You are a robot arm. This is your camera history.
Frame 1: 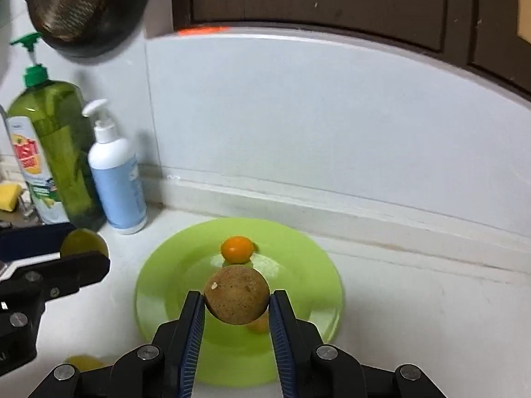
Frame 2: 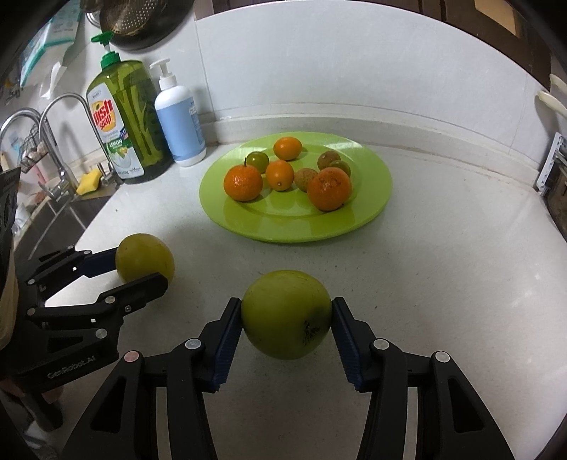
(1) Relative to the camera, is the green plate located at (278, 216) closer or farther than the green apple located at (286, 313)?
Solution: farther
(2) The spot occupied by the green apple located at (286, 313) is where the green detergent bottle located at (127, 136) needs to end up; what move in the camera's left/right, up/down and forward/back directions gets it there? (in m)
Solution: 0.241 m to the right; 0.194 m down; 0.140 m back
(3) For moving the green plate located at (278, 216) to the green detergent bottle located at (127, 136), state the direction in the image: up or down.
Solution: up
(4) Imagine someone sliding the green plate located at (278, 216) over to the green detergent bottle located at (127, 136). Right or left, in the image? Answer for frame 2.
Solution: left
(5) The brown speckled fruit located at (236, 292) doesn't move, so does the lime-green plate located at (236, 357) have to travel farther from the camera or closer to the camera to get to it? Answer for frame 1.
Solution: closer
